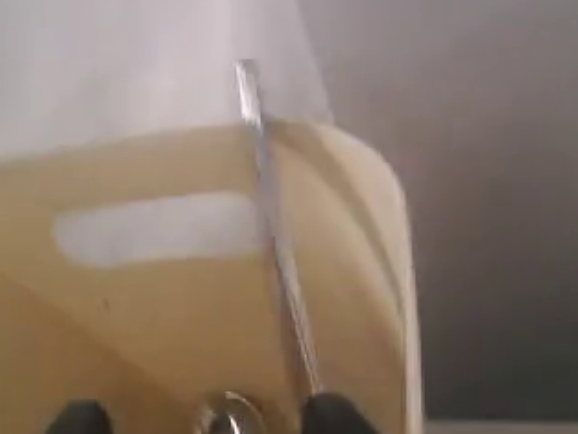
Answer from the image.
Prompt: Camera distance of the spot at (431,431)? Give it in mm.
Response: Somewhere near 380 millimeters.

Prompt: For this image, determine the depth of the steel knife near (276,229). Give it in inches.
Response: About 11.9 inches.

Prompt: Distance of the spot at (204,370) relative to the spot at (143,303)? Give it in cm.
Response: That's roughly 3.8 centimeters.

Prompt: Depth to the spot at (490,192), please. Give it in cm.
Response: It's 35.0 centimeters away.

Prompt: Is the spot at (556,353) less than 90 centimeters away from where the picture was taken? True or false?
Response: True

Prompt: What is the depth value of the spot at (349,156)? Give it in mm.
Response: Around 269 millimeters.

